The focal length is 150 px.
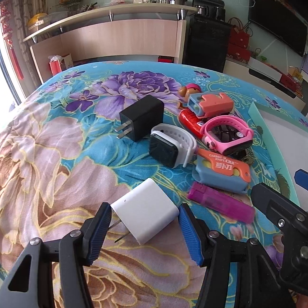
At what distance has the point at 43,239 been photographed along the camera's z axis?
3.88 inches

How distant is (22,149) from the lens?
0.16 m

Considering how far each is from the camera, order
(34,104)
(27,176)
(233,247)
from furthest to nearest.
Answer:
(34,104), (27,176), (233,247)

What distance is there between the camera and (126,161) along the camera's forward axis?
0.16 meters

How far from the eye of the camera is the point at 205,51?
0.96 m

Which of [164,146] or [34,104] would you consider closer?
[164,146]

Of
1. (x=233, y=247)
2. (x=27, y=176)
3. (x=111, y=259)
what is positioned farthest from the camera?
(x=27, y=176)

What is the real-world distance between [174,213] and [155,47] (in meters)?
1.48

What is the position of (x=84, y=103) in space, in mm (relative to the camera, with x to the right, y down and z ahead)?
(-126, -97, 237)

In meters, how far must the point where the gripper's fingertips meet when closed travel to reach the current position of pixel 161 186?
0.03

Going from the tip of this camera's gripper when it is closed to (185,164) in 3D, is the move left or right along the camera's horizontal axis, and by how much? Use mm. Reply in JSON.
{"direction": "right", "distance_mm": 42}

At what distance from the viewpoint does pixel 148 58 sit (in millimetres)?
1328

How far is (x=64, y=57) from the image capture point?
90.9 centimetres

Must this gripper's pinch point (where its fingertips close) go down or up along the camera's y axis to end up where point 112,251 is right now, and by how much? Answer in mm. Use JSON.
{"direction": "down", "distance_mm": 38}

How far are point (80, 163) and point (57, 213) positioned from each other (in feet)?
0.21

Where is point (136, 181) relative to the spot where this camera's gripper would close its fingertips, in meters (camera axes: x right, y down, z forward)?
(-0.008, -0.019, 0.021)

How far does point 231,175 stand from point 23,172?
0.26 m

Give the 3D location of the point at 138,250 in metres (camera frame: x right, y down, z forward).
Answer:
(-0.012, 0.083, 0.106)

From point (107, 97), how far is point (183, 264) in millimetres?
275

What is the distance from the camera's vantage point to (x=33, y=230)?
102mm

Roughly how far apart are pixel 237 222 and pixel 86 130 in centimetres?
22.4

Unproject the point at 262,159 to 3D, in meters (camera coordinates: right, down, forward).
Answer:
(0.174, 0.003, 0.184)

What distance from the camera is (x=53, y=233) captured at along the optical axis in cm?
10.5

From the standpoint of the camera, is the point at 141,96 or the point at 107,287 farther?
the point at 141,96

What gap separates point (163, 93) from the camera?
270mm

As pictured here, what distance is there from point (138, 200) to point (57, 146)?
0.469 ft

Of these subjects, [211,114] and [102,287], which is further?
[211,114]
